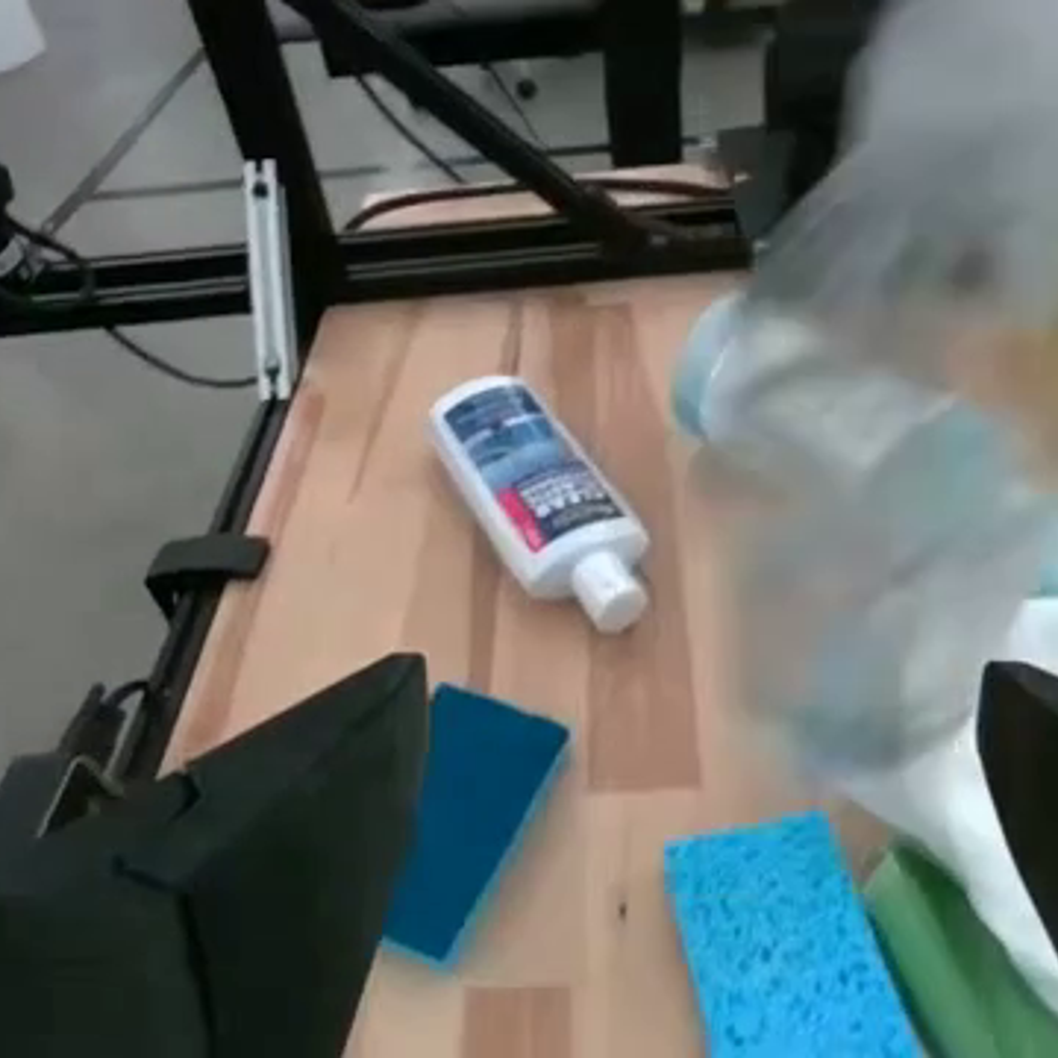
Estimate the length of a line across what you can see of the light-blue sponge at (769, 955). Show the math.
True size ~ 6.1 cm
Opposite edges: (693, 975), (870, 930)
Size in the image = sqrt((870 - 693)**2 + (975 - 930)**2) = 183 px
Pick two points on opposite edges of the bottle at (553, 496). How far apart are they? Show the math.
True size ~ 6.3 cm
Opposite edges: (495, 544), (590, 466)
Size in the image = sqrt((590 - 495)**2 + (544 - 466)**2) = 123 px
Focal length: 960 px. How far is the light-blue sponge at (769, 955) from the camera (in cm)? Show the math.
Distance from the camera = focal length * true size / size in the image = 960 * 6.1 / 183 = 32.0 cm
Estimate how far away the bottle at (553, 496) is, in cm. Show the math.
Distance from the camera = focal length * true size / size in the image = 960 * 6.3 / 123 = 49.2 cm
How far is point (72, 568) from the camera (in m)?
1.703
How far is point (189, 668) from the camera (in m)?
0.448
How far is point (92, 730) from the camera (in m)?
0.384
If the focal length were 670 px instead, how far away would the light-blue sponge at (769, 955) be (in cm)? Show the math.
Distance from the camera = focal length * true size / size in the image = 670 * 6.1 / 183 = 22.3 cm
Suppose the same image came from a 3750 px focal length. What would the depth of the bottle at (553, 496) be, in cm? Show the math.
Distance from the camera = focal length * true size / size in the image = 3750 * 6.3 / 123 = 192.1 cm
